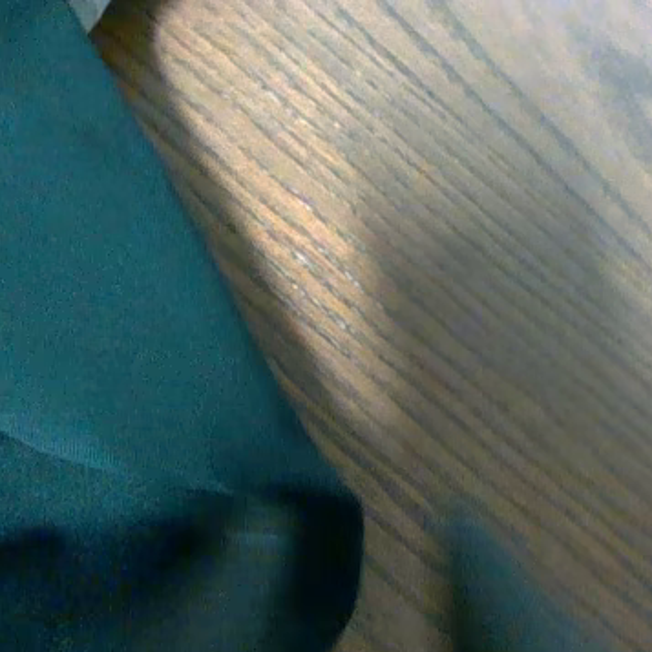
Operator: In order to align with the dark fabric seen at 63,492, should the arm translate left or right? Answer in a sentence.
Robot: The lateral correction needed for the dark fabric seen at 63,492 is to the left.
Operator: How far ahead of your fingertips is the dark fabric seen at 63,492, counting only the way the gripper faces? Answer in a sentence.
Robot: Measured along the approach axis, the fingertips are short of the dark fabric seen at 63,492 by 1.7 centimeters.
